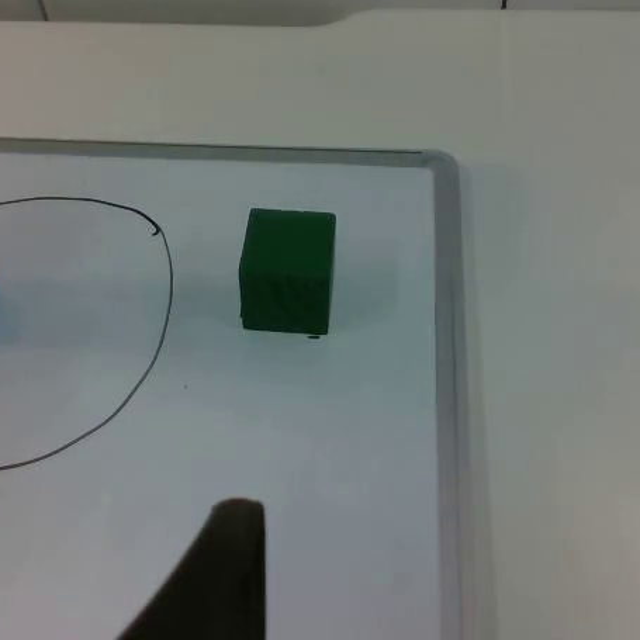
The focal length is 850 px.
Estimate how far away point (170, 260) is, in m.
0.528
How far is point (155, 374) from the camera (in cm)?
46.9
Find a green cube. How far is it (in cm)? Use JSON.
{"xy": [286, 263], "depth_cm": 45.3}
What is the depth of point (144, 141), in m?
0.610
